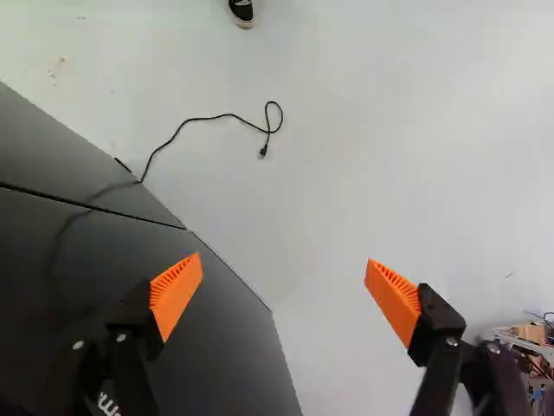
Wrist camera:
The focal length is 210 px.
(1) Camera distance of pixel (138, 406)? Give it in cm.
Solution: 8 centimeters.
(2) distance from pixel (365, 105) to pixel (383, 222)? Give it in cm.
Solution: 62 centimeters.
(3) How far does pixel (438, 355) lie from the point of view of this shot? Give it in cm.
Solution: 10 centimeters.
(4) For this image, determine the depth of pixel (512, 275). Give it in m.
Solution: 1.11 meters.
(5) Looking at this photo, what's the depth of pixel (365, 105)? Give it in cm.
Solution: 109 centimeters.
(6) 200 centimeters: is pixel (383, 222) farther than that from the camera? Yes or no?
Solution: No.
